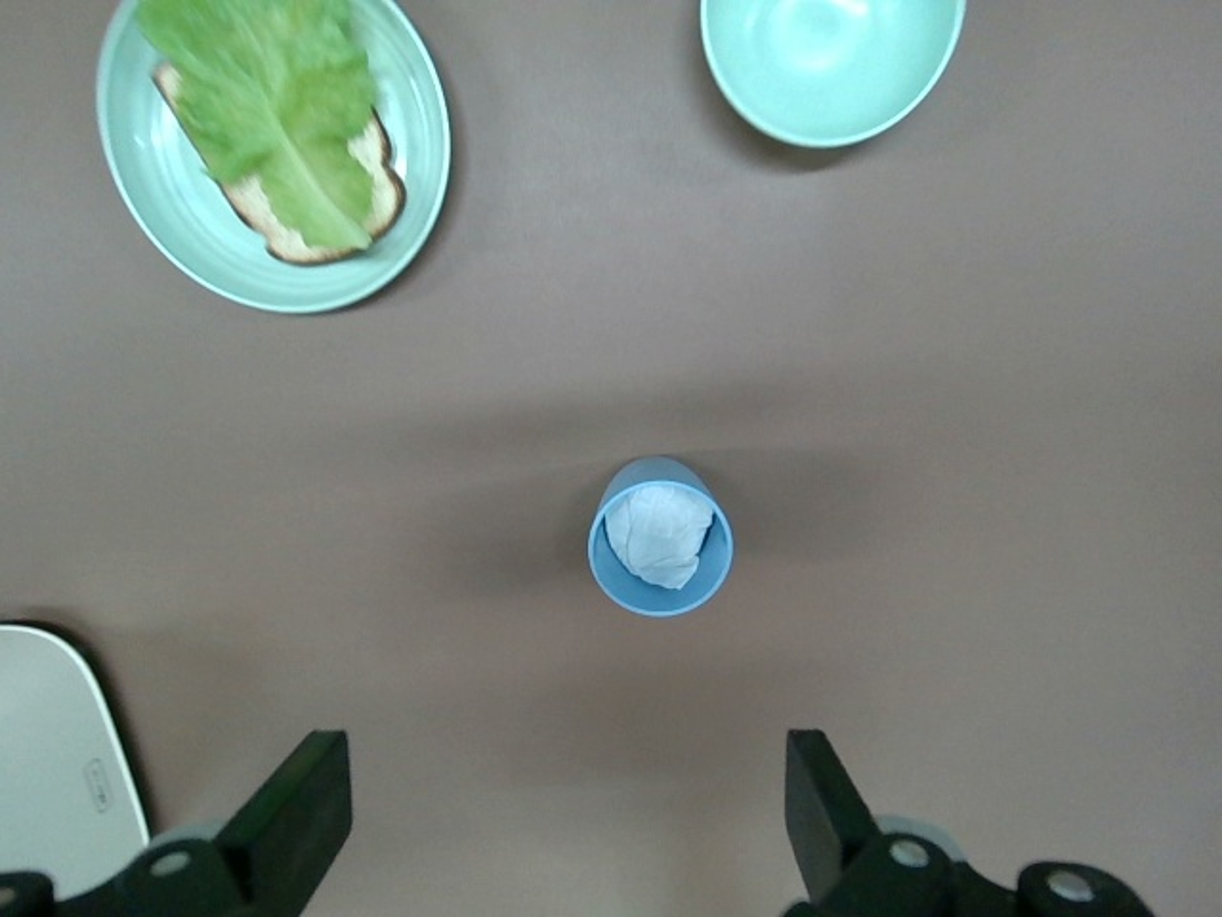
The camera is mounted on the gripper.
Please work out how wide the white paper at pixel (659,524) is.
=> The white paper at pixel (659,524) is approximately 5.8 cm in width.
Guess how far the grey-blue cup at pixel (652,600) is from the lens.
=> From where the picture was taken, the grey-blue cup at pixel (652,600) is about 42.8 cm away.
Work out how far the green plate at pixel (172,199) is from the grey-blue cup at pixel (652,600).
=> The direct distance between the green plate at pixel (172,199) and the grey-blue cup at pixel (652,600) works out to 37.2 cm.
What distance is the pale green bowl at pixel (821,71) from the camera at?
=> Relative to the camera, the pale green bowl at pixel (821,71) sits at a depth of 42.0 cm.
